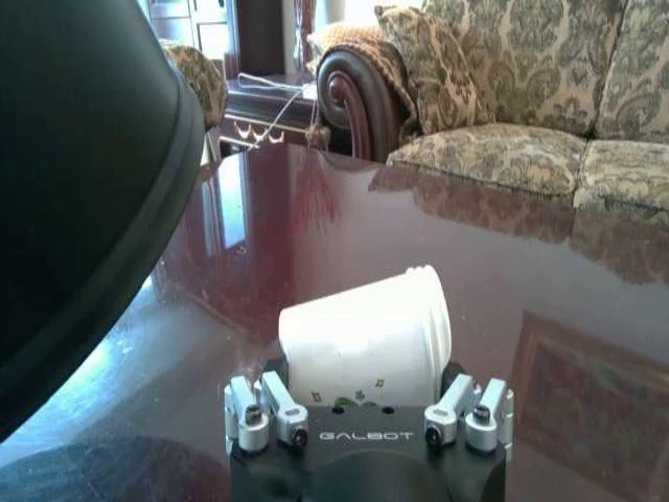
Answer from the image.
Input: Pick the farther one: pixel (642, 108) or the white paper cup at (366, 340).
Output: Pixel (642, 108)
Input: Along the viewing direction, how far away is pixel (283, 286)?
Output: 38.1 cm
Input: Are the camera and pixel (76, 404) separated by more than 40 cm? True or false?
Output: False
Input: Between the white paper cup at (366, 340) and pixel (574, 387), how far is it?
Output: 20.5 cm
Input: What's the camera's distance to pixel (250, 199)?
Output: 57.2 cm
